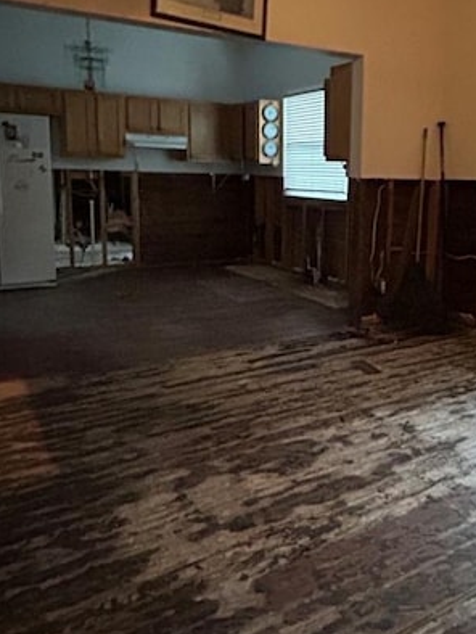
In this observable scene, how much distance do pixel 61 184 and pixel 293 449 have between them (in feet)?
20.0

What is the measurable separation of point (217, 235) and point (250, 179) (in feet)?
3.26

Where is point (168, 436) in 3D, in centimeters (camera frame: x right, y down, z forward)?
(-31, 56, 291)

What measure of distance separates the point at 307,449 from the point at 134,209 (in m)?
5.97

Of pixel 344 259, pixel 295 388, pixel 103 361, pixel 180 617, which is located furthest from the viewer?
pixel 344 259

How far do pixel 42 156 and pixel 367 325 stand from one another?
13.4 feet

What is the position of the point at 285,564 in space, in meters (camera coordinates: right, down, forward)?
(0.18, 0.80, 1.95)

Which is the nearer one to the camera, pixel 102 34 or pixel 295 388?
pixel 295 388

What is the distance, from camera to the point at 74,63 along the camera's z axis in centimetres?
746

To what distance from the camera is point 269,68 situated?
301 inches

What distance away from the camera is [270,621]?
1722 millimetres

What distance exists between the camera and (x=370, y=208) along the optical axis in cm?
453

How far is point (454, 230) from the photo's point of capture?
15.0ft

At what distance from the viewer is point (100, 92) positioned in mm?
7528

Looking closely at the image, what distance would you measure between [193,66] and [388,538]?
753 cm

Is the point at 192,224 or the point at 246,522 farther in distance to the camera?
the point at 192,224

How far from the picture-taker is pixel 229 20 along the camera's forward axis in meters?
3.63

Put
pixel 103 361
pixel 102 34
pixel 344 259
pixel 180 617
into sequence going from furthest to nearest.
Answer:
pixel 102 34, pixel 344 259, pixel 103 361, pixel 180 617

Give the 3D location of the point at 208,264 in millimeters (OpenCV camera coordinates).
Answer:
(-369, -823, 8308)

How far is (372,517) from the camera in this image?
7.07 feet

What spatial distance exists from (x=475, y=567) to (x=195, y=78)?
25.2ft

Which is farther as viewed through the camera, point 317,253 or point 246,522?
point 317,253

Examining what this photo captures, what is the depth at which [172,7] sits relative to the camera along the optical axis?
3473 millimetres
